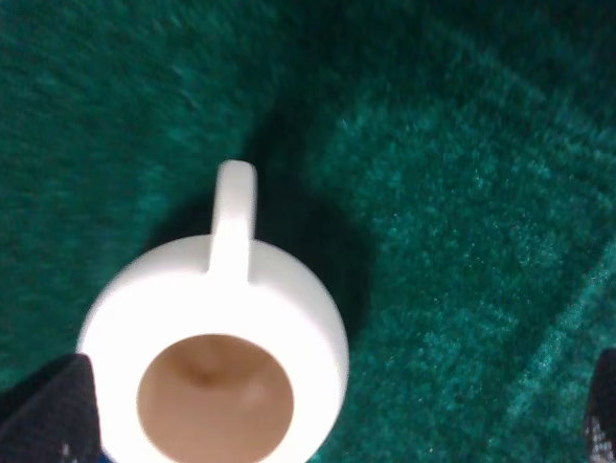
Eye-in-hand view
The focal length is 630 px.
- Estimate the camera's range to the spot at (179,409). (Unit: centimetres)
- 21.2 cm.
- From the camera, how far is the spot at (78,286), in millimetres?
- 246 mm.
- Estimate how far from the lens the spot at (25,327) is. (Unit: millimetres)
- 248 mm.
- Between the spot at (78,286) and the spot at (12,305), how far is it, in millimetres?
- 26 mm.
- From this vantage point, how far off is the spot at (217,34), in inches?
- 8.9 in.
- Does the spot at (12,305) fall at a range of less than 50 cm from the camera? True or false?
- True.
